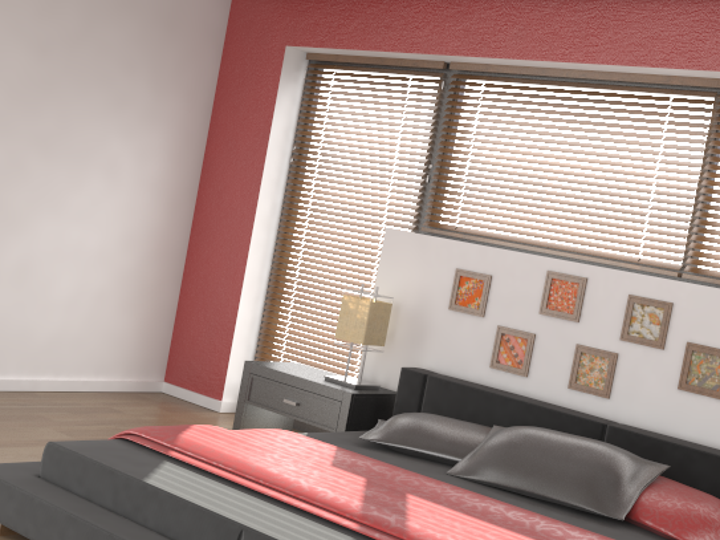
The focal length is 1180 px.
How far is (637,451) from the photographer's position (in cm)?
481

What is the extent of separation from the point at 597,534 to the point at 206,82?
156 inches

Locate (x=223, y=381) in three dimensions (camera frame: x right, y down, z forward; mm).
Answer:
(-779, 635, 6671)

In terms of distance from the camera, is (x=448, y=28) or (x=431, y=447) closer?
(x=431, y=447)

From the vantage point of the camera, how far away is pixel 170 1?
653 cm

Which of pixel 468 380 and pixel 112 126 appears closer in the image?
pixel 468 380

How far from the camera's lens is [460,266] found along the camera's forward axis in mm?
5628

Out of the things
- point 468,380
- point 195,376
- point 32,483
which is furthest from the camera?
point 195,376

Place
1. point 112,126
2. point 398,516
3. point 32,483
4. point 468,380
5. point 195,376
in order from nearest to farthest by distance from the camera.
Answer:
point 398,516 < point 32,483 < point 468,380 < point 112,126 < point 195,376

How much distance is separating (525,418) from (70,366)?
2646mm

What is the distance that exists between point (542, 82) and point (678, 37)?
779mm

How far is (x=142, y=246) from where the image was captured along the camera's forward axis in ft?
21.9

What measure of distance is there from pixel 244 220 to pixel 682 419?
9.22 ft

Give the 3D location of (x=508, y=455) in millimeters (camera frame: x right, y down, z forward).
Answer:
(560, 702, 4462)

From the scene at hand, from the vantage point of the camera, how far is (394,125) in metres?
6.29

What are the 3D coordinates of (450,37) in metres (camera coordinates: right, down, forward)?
(0.45, -1.16, 5.90)

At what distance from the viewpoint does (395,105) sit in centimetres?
630

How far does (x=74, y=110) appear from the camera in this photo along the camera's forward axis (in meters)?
6.16

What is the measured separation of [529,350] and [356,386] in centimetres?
84

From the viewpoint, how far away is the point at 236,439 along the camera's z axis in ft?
13.7

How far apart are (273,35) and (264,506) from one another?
3.75 m

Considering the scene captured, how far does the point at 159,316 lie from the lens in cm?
686

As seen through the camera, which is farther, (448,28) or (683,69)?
(448,28)
